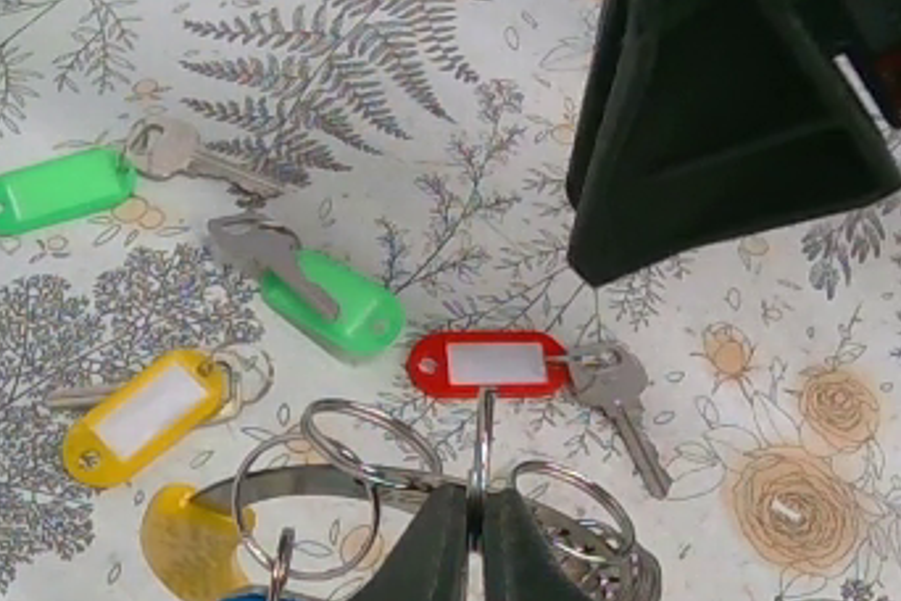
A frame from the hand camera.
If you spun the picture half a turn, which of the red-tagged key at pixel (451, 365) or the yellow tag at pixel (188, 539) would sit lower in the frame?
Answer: The red-tagged key
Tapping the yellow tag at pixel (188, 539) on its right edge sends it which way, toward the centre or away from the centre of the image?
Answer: Away from the centre
